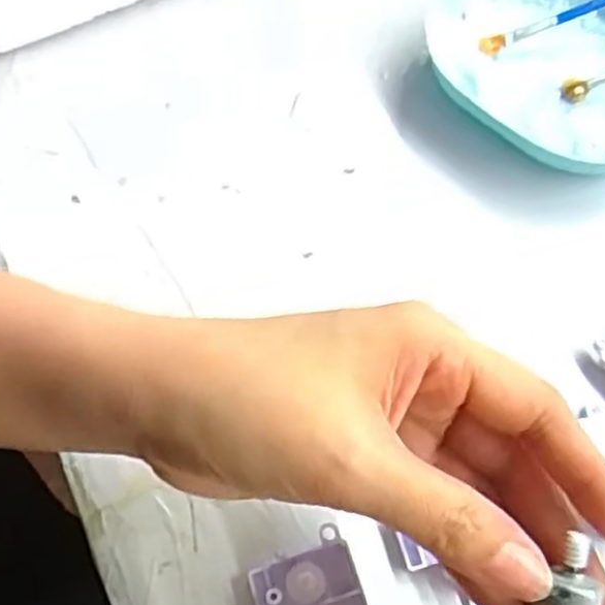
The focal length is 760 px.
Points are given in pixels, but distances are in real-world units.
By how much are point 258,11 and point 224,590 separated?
0.917 ft

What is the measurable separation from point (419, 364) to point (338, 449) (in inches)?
1.41

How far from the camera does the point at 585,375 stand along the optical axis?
1.024ft

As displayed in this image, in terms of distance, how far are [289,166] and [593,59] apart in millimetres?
174

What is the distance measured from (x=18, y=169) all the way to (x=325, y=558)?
0.704 feet

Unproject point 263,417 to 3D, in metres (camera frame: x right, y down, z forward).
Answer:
(-0.010, 0.028, 0.187)

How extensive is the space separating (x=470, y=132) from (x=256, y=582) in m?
0.226

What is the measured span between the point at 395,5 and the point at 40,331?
0.277 m

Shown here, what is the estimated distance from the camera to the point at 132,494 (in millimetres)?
277

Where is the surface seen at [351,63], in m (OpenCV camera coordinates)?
(0.025, -0.120, 0.380)

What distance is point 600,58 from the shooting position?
0.390 m

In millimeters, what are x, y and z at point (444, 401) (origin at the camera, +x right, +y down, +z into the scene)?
(40, 28, 211)

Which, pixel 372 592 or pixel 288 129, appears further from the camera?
pixel 288 129

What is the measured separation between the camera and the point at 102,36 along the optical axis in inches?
14.93

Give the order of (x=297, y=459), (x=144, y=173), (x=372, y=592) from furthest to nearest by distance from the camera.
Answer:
(x=144, y=173), (x=372, y=592), (x=297, y=459)

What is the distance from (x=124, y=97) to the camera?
0.362m

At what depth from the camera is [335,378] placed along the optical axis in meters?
0.194

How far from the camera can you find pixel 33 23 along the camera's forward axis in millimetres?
364

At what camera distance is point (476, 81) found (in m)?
0.372

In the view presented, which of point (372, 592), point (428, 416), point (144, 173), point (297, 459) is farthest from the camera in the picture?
point (144, 173)

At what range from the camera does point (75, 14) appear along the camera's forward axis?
37.3cm

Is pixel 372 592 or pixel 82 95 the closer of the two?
pixel 372 592

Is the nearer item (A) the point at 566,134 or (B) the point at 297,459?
(B) the point at 297,459
